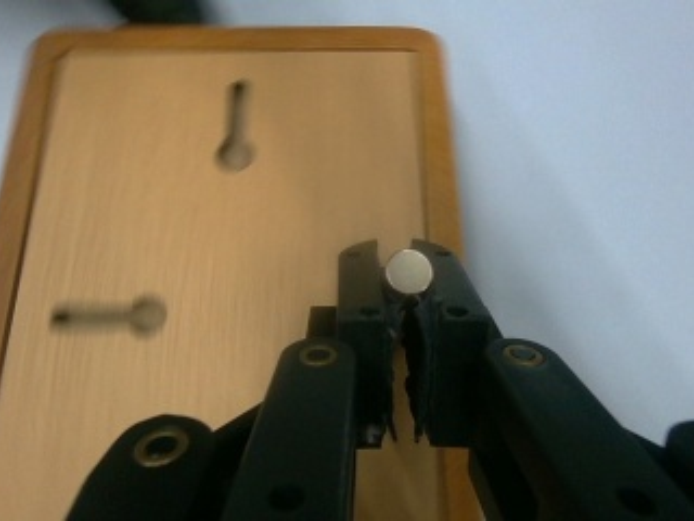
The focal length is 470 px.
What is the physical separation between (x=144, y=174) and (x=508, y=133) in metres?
0.12

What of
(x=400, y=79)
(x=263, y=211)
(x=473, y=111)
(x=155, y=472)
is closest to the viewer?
(x=155, y=472)

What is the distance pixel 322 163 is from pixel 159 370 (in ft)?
0.19

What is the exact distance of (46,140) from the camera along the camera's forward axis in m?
0.11

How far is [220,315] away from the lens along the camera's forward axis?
0.10 metres

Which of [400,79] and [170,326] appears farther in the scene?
[400,79]

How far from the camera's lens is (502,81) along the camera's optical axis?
0.560 ft

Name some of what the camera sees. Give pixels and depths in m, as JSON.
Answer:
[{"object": "small metal disc", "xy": [408, 268], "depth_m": 0.086}]

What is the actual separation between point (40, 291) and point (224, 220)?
4.0 centimetres

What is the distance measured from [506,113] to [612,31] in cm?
6.2

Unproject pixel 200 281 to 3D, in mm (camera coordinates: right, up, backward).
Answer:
(-30, -4, -97)

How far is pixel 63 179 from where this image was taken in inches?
4.17

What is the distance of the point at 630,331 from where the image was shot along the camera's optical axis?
0.15 metres

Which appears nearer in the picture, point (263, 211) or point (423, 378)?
point (423, 378)

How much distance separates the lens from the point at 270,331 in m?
0.10

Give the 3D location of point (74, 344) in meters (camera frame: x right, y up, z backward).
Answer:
(-0.054, -0.016, -0.092)

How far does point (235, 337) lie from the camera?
0.309 feet

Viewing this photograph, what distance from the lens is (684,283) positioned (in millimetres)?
153
